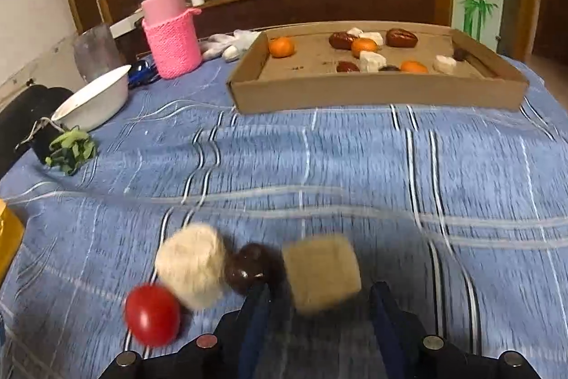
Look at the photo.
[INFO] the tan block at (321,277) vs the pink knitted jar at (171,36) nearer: tan block
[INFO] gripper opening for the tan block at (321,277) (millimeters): 30
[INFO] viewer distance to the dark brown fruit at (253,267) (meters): 0.124
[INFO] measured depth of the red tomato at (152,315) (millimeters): 105
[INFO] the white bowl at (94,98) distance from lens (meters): 0.260
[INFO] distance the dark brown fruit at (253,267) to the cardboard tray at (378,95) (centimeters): 18.2
